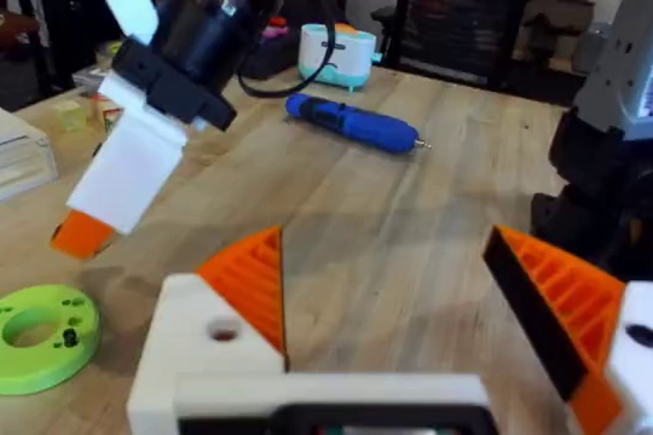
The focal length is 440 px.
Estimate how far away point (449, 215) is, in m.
0.509
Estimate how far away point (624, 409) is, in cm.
9.7
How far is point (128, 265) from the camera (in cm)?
40.2
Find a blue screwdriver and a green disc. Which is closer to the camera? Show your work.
Blue screwdriver: pixel (379, 131), depth: about 60.7 cm
Green disc: pixel (13, 367), depth: about 29.1 cm
Comparison: 29.1 < 60.7
Answer: green disc
